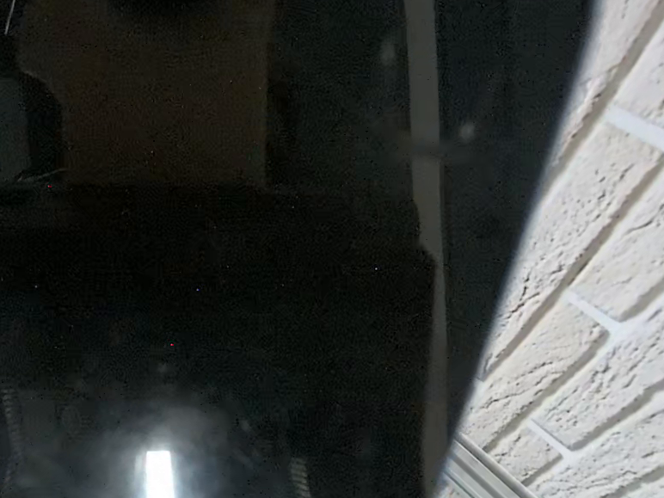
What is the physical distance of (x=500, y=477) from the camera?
0.715 meters

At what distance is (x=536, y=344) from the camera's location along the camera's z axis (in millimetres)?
583

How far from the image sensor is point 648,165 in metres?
0.442

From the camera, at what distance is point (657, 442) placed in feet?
1.834

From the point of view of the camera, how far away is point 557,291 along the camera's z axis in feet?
1.761

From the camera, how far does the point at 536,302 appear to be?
0.557 m

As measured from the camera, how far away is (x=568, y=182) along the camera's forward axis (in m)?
0.479

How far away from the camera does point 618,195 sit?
1.519 ft
